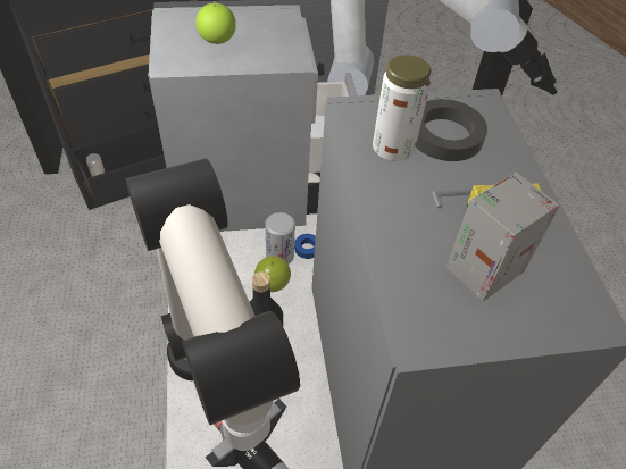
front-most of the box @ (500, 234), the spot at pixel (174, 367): box @ (500, 234)
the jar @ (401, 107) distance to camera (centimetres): 79
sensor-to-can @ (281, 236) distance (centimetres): 130
